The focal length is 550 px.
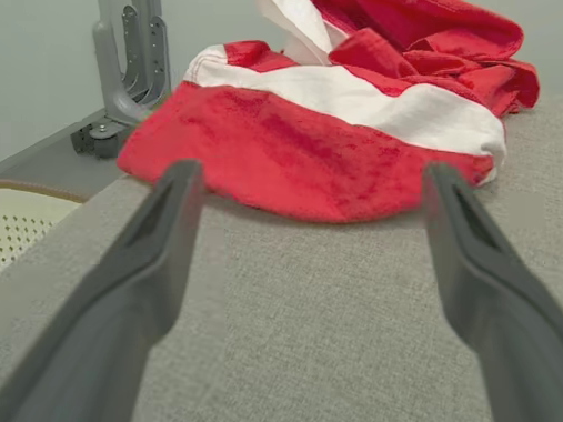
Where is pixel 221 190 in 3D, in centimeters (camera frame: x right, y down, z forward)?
(-3.6, -1.3, 33.2)

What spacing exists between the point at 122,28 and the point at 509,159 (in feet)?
2.621

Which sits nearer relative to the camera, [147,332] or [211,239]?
[147,332]

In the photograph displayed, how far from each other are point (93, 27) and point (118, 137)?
0.671ft

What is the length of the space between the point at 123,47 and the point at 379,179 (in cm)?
81.4

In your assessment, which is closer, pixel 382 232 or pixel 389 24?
pixel 382 232

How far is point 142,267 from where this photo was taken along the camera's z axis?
79 millimetres

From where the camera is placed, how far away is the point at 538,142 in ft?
1.310

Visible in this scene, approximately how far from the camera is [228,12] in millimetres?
951

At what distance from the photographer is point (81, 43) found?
35.62 inches

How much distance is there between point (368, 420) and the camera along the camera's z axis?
9.28 inches

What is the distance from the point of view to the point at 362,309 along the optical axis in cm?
27.5

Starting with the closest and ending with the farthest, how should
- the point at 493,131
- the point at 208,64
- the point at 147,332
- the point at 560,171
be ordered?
the point at 147,332 < the point at 493,131 < the point at 560,171 < the point at 208,64

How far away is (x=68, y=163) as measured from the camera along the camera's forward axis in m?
0.983

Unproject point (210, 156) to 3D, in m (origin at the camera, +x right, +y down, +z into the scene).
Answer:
(-0.046, -0.036, 0.350)

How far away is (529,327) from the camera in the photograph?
2.88 inches

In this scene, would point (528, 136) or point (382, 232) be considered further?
point (528, 136)

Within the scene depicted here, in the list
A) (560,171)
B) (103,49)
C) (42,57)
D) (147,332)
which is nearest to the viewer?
(147,332)

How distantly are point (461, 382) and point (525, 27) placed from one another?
659mm

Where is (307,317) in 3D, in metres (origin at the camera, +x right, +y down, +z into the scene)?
(0.012, 0.051, 0.272)

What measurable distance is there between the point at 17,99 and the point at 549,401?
90.3cm

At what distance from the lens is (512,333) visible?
74mm
